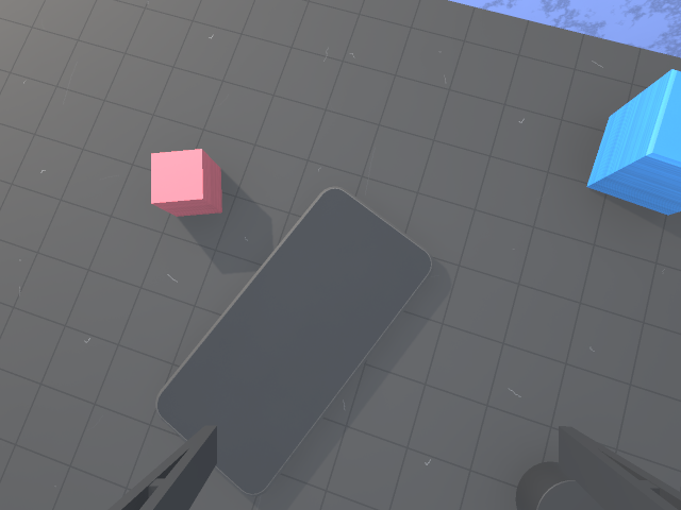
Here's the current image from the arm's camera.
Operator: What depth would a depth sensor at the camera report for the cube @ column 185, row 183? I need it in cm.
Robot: 18.9 cm
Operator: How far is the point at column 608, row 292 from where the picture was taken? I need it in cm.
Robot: 19.9 cm
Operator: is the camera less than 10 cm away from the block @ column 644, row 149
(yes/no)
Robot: no
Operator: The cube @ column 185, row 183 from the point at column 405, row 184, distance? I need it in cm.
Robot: 12.0 cm
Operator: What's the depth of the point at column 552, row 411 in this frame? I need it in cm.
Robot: 19.1 cm
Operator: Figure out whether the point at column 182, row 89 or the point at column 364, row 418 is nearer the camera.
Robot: the point at column 364, row 418
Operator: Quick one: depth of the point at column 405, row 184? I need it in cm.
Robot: 21.2 cm
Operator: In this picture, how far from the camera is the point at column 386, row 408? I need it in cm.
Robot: 19.5 cm
